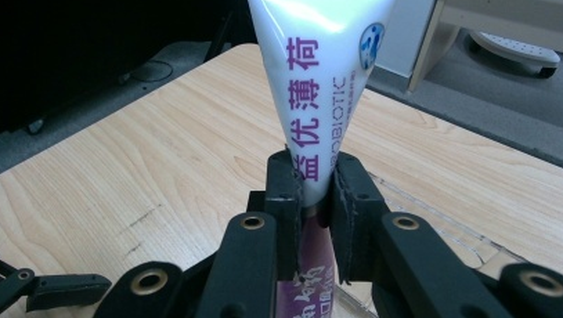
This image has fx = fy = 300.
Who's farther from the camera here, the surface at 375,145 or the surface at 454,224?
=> the surface at 375,145
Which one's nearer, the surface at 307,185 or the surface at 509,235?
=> the surface at 307,185
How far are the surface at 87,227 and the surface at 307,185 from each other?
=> 23.4 centimeters
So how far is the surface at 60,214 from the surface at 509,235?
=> 37.0 centimeters
